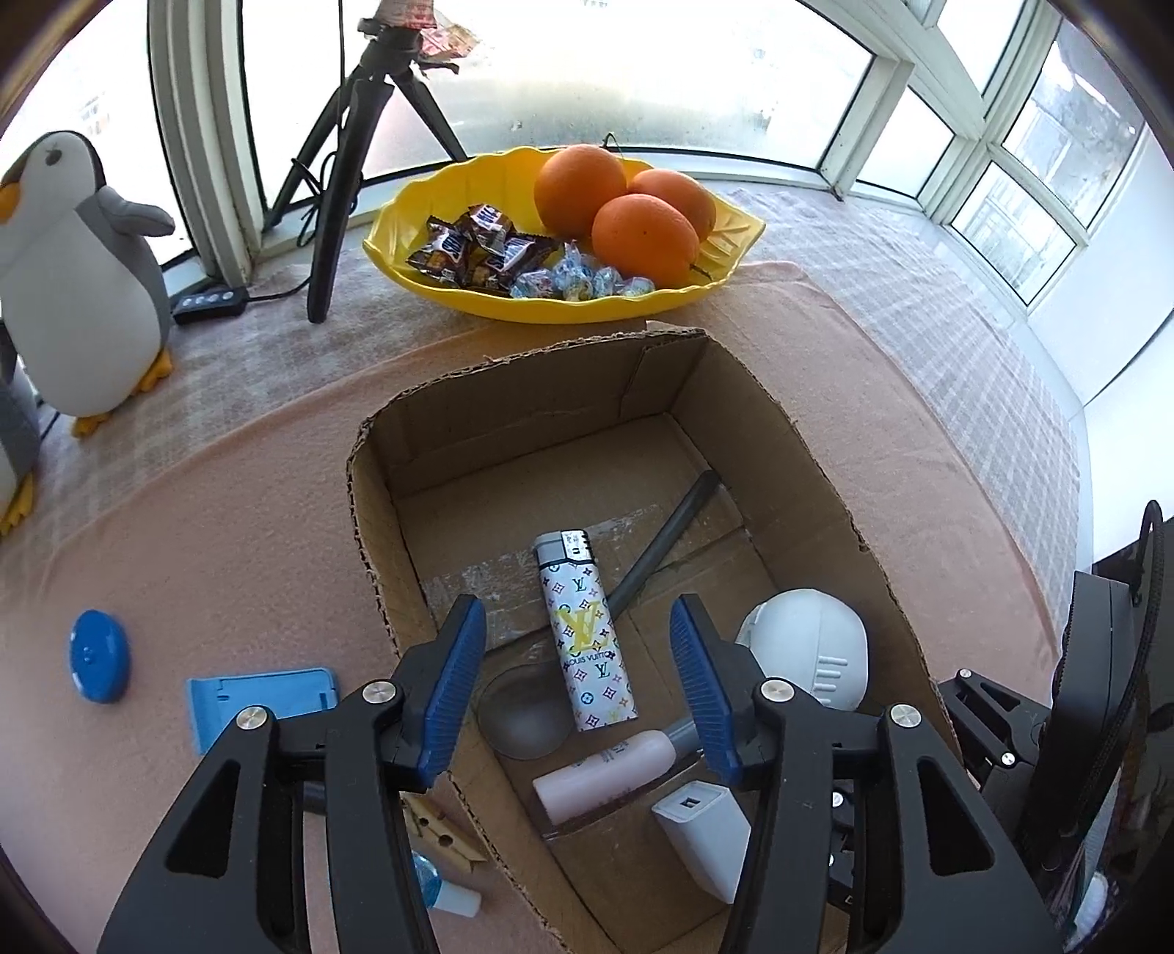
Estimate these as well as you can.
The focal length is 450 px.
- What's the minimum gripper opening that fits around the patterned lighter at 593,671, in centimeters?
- around 2.2 cm
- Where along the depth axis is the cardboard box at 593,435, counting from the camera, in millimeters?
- around 228 mm
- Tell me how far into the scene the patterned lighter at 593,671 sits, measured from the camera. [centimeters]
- around 15.5 cm
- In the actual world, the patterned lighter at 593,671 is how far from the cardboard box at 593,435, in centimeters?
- around 11.8 cm
